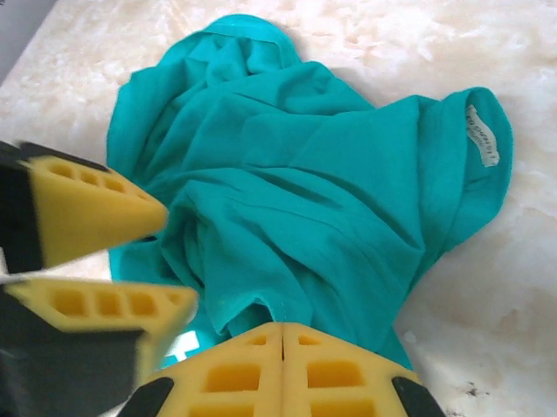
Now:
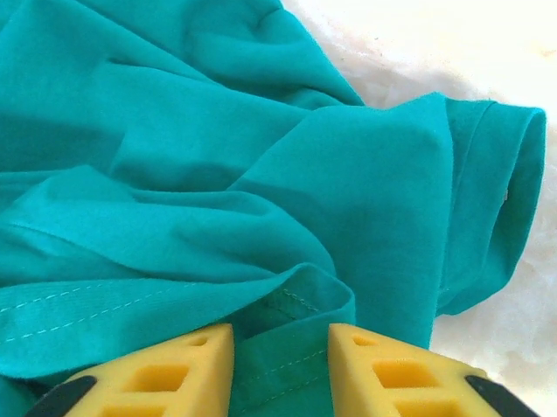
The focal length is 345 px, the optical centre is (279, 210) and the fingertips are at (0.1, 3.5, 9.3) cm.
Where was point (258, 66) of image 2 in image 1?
[318, 106]
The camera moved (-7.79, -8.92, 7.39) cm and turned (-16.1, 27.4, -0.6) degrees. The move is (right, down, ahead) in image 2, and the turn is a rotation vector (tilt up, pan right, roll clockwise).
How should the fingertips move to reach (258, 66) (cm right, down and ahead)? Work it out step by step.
Match in image 1: (318, 106)
Lens distortion: small
Corrected for the turn = (318, 106) rotated by (16.1, -27.4, 0.6) degrees = (141, -27)
Disparity in x = 141 - 258 = -117 px
Pixels from centre = 141 - 279 = -138 px
Depth = (focal length * move right - pixels from centre * move ahead) / disparity = (345 * (-7.79) - (-138) * 7.39) / (-117) = (-2687.55 - (-1019.82)) / (-117) = -1667.73 / (-117) = 14.3 cm
Right of the camera = (x - centre x) * depth / focal length = (258 - 279) * 14.3 / 345 = -0.9 cm
Down from the camera = (y - centre y) * depth / focal length = (66 - 210) * 14.3 / 345 = -6.0 cm
From the fingertips = (right, down, depth) - fingertips = (-0.9, -6.0, 14.3) - (0.1, 3.5, 9.3) = (-1.0, -9.5, 5.0) cm
Between the fingers? no
